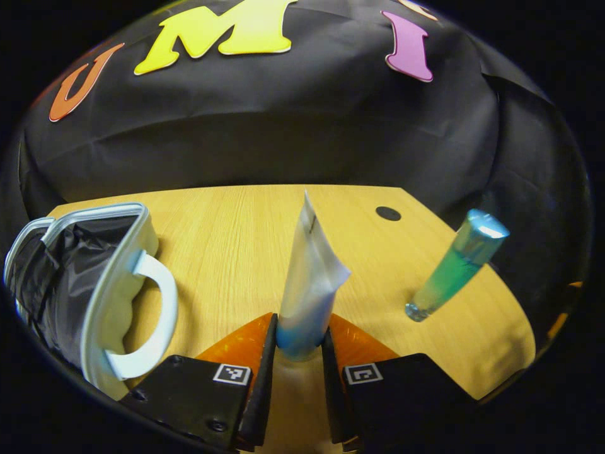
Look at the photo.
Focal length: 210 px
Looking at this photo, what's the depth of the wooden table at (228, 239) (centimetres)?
26.2 centimetres
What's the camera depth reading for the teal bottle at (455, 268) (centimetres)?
12.4 centimetres
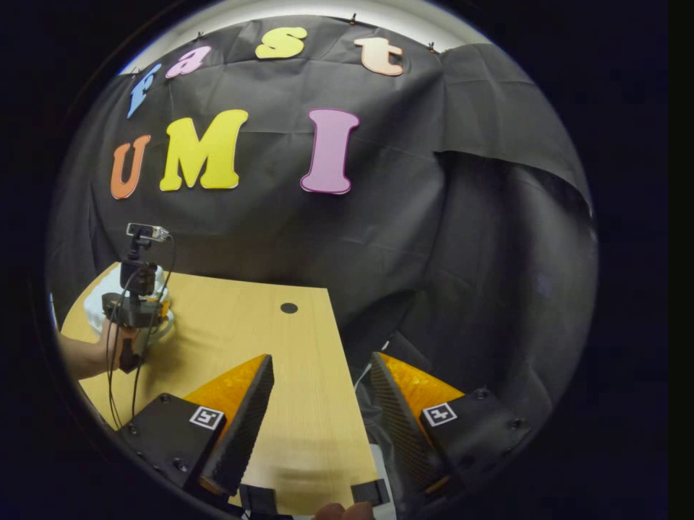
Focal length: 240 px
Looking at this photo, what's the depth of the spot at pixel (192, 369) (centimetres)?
35.3 centimetres
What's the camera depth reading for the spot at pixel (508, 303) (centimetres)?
57.5 centimetres
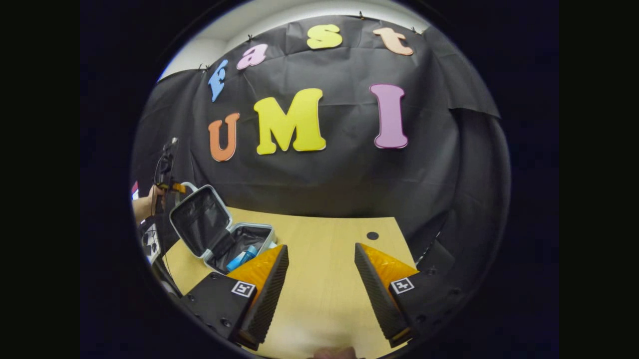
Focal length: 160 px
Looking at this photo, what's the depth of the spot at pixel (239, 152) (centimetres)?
78.7 centimetres
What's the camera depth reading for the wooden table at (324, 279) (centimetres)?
38.8 centimetres
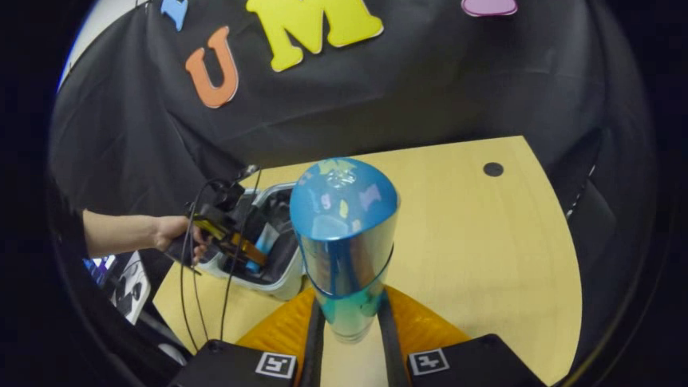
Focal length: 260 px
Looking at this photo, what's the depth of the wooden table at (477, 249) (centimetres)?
38.3 centimetres
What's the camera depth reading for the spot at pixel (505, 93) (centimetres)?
48.5 centimetres
